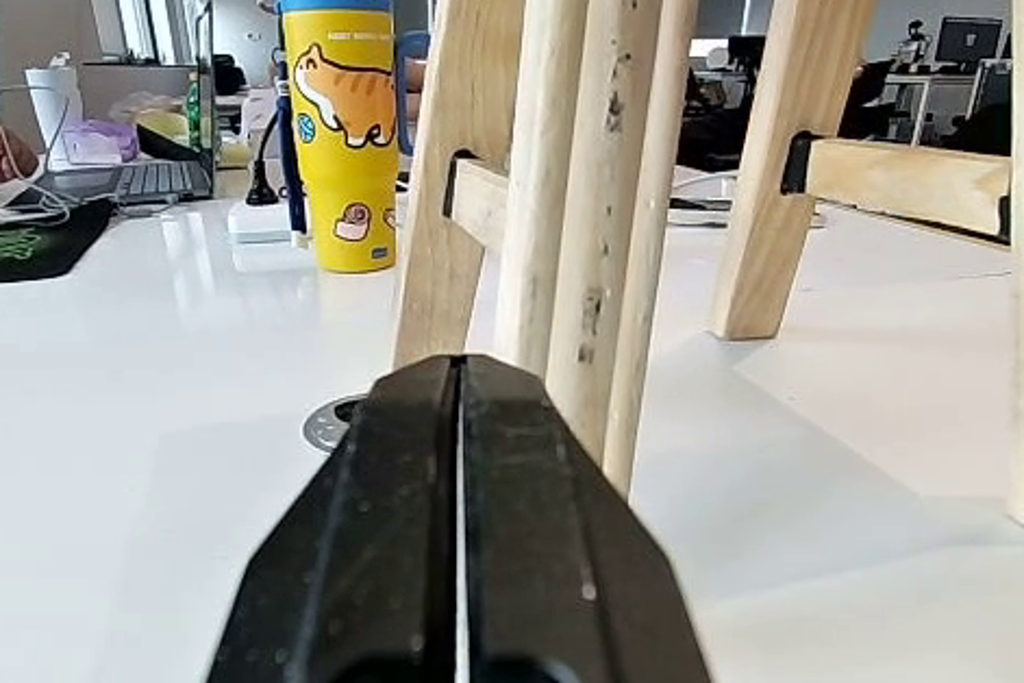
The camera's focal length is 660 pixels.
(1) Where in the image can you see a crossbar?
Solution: <907, 179>
